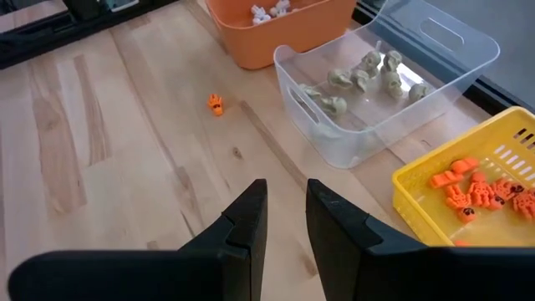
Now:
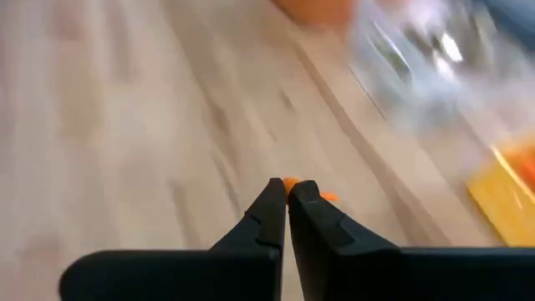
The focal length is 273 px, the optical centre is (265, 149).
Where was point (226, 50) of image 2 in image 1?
[185, 115]
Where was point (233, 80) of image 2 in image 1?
[192, 142]
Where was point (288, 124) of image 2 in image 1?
[240, 173]
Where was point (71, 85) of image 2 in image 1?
[56, 167]
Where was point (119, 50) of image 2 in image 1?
[95, 129]
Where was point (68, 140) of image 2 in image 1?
[56, 216]
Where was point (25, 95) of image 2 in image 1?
[17, 182]
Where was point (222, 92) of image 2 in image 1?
[184, 154]
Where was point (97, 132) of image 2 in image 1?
[80, 205]
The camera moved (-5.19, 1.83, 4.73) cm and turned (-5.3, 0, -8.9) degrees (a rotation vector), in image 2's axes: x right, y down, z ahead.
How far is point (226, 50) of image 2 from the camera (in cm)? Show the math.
Same point in image 1: (185, 115)
Lens distortion: small
Corrected for the turn = (185, 115) rotated by (5.3, 0, 8.9) degrees = (192, 77)
Disparity in x = 192 - 226 = -34 px
Pixels from centre = 192 - 265 = -73 px
Depth = (focal length * move right - pixels from centre * move ahead) / disparity = (273 * (-5.19) - (-73) * 4.73) / (-34) = (-1416.87 - (-345.29)) / (-34) = -1071.58 / (-34) = 31.5 cm
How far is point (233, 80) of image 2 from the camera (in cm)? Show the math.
Same point in image 1: (192, 142)
Lens distortion: small
Corrected for the turn = (192, 142) rotated by (5.3, 0, 8.9) degrees = (195, 105)
Disparity in x = 195 - 233 = -38 px
Pixels from centre = 195 - 265 = -70 px
Depth = (focal length * move right - pixels from centre * move ahead) / disparity = (273 * (-5.19) - (-70) * 4.73) / (-38) = (-1416.87 - (-331.1)) / (-38) = -1085.77 / (-38) = 28.6 cm
